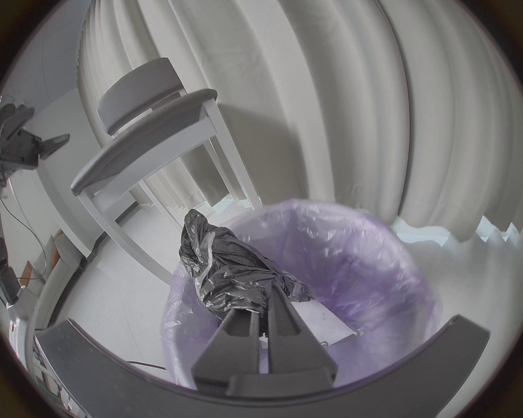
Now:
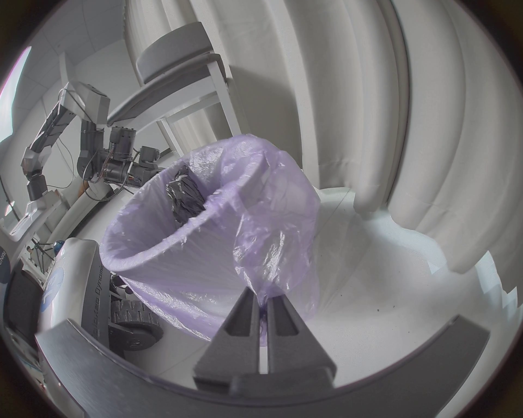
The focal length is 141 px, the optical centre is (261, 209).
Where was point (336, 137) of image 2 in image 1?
[348, 167]
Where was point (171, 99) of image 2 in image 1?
[161, 150]
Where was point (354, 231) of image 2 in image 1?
hidden
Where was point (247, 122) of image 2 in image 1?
[245, 166]
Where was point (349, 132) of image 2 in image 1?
[358, 161]
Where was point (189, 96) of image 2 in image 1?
[185, 143]
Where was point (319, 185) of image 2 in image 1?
hidden
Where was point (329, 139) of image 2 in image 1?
[342, 171]
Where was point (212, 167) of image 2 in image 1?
[270, 238]
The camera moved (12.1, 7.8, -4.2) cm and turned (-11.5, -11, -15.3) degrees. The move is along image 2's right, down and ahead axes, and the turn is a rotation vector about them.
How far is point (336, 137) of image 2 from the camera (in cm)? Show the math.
Same point in image 1: (348, 167)
Lens distortion: too large to triangulate
Depth by eye ≈ 28.2 cm
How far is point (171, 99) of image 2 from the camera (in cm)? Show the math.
Same point in image 1: (161, 150)
Lens distortion: too large to triangulate
Depth by eye ≈ 26.3 cm
